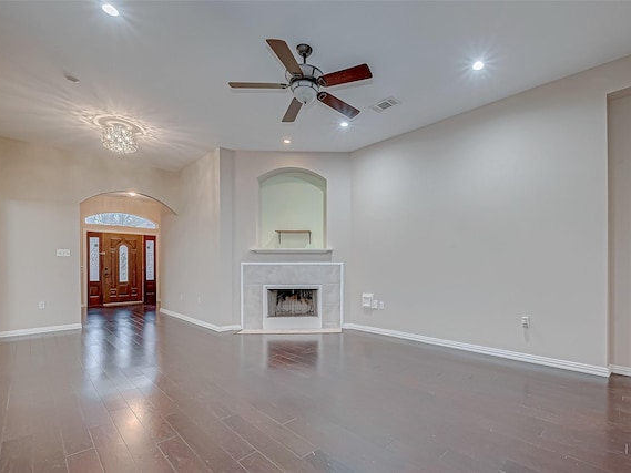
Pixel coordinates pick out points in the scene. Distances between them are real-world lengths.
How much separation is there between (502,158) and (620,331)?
2154mm

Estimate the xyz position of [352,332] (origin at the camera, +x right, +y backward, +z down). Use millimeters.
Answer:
(585, -5261, 1521)

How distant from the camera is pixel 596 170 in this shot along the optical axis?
3.22 meters

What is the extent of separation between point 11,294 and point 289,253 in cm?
434

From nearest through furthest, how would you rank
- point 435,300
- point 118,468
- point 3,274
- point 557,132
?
point 118,468, point 557,132, point 435,300, point 3,274

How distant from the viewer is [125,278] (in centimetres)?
934

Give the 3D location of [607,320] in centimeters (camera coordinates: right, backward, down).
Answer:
(284, -313, 82)

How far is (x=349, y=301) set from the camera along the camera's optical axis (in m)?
5.60

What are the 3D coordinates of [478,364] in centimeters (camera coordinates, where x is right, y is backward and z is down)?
(178, -358, 140)

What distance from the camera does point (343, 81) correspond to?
2840 millimetres

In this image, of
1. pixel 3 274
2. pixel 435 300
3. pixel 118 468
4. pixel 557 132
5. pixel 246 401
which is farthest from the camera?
pixel 3 274

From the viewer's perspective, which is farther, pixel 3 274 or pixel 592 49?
pixel 3 274

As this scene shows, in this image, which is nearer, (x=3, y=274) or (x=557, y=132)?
(x=557, y=132)

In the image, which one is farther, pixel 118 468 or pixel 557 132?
pixel 557 132

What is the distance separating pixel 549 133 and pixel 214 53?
3518mm

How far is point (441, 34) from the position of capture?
2.76 meters

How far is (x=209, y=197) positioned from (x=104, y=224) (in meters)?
4.81

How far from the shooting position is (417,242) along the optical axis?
4.72 meters

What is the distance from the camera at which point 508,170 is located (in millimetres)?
3847

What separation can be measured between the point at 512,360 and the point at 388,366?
1.42 metres

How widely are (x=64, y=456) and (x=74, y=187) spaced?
522cm

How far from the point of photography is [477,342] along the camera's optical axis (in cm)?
405

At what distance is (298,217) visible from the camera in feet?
20.2
